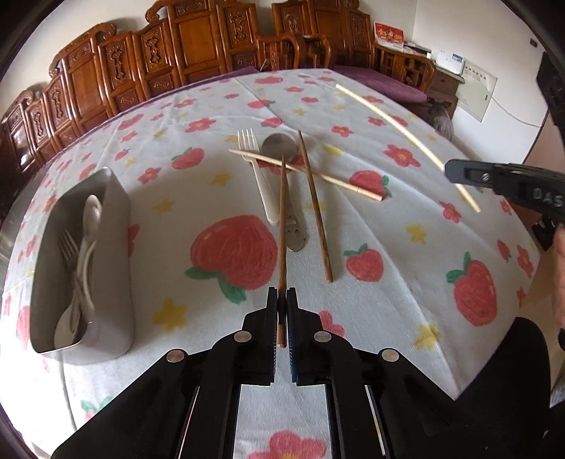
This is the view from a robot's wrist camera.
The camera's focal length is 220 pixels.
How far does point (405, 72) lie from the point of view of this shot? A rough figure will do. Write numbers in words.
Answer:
eighty-five centimetres
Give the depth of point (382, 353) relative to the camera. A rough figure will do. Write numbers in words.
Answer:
seven centimetres
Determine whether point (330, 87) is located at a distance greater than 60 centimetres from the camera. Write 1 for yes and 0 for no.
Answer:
0
